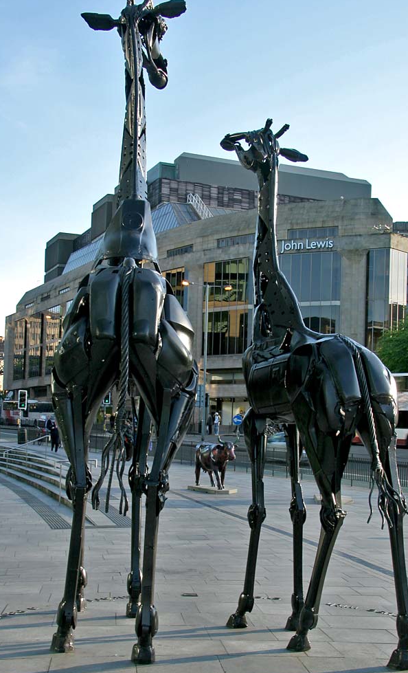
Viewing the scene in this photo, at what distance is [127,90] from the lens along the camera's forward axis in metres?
7.44

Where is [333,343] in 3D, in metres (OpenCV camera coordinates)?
(1.24, 0.07, 6.79)

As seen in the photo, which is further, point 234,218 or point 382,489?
point 234,218

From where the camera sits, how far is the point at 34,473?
2515 cm

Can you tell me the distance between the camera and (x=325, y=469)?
655 cm

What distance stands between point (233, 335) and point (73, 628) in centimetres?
6035

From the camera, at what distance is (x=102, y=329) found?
6426 millimetres

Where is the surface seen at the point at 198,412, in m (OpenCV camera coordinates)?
(-0.56, 7.32, 68.25)

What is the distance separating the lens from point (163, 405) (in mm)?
6634

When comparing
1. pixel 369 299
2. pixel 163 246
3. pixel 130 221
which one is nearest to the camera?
pixel 130 221

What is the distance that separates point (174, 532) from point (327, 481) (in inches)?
295

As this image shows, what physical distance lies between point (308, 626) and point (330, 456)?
4.99ft

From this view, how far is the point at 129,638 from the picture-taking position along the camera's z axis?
6.71 m

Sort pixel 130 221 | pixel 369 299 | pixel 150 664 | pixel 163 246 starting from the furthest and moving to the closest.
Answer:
pixel 163 246 → pixel 369 299 → pixel 130 221 → pixel 150 664

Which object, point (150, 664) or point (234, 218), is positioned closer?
point (150, 664)

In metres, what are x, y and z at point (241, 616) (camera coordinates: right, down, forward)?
(0.38, 2.81, 7.15)

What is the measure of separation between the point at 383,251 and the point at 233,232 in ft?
46.6

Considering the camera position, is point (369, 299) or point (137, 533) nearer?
point (137, 533)

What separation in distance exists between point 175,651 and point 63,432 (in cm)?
220

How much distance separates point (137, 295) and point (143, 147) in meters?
1.84

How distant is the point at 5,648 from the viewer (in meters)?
6.32

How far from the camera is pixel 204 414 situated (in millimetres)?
47029

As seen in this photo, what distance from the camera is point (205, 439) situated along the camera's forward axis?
5087 cm
